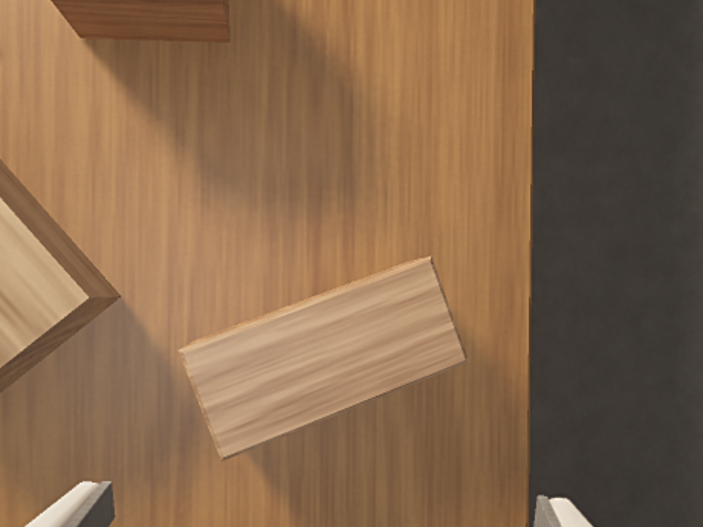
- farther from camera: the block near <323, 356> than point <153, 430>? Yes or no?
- No.
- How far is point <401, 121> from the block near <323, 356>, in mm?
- 105 mm.
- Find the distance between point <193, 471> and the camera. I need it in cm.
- 22.0 cm.
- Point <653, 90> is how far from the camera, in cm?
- 50.7 cm.
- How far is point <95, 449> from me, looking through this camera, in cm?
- 21.6 cm.
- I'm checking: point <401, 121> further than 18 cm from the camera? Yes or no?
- Yes.
